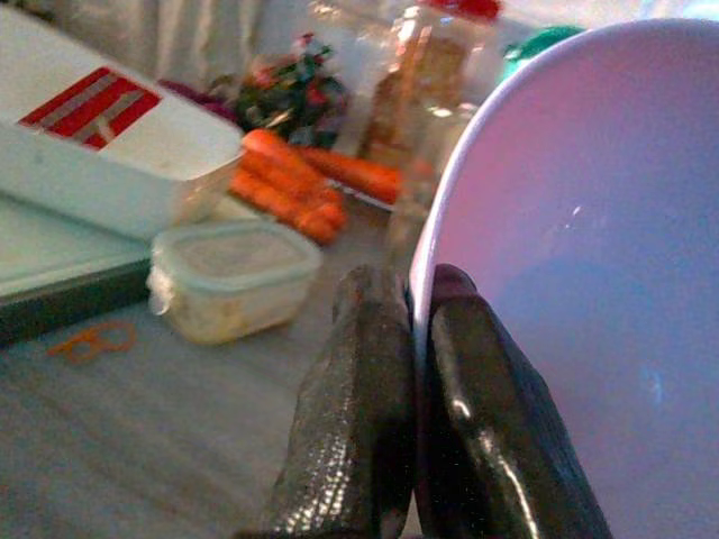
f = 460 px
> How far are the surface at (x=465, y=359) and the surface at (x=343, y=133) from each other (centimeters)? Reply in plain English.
About 52.1cm.
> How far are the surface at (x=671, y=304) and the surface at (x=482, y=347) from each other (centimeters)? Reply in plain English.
About 10.3cm.
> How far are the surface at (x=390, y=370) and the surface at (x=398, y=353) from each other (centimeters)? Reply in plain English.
About 0.4cm.
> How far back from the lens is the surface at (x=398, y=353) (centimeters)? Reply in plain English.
Looks like 6.5cm.
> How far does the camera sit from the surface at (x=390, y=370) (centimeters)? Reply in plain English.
It's about 6.2cm away.
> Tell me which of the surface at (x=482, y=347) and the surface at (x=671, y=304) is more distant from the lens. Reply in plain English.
My answer is the surface at (x=671, y=304).
